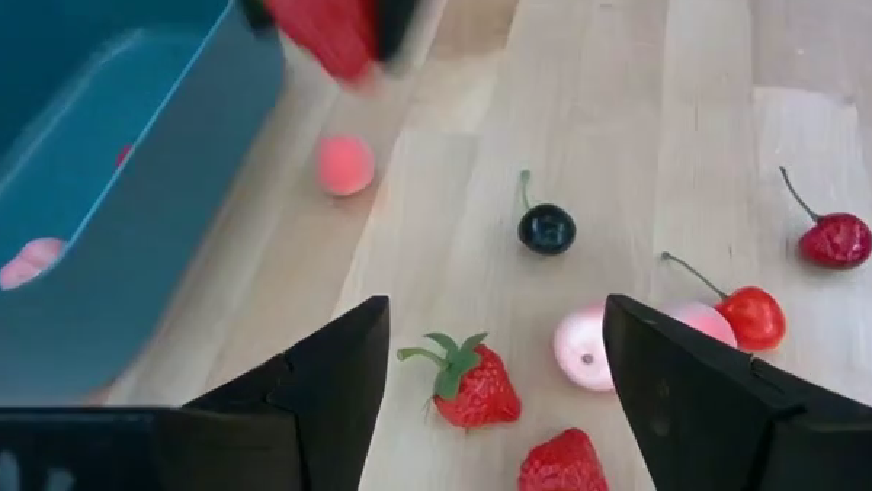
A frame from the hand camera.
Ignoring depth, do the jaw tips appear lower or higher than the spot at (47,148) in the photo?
lower
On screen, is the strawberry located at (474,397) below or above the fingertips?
below
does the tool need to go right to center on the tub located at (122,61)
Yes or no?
no
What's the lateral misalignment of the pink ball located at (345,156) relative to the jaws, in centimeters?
6.0 to the left
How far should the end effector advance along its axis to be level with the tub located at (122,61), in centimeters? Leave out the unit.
25.0
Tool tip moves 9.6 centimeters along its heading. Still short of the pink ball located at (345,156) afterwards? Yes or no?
yes
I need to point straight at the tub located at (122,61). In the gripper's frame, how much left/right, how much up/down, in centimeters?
23.4 to the left / 5.8 up
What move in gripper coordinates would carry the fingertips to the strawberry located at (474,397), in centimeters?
0.2 to the right / 6.1 down / 4.6 forward
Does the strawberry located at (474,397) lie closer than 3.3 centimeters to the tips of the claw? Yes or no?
no
